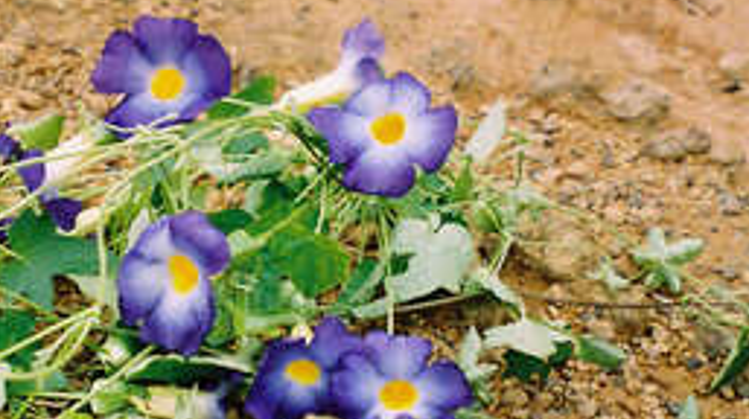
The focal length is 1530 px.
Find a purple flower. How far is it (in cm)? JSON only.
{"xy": [386, 135], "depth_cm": 54.5}
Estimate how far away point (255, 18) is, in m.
0.79
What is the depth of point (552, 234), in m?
0.64
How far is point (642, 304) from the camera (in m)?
0.61
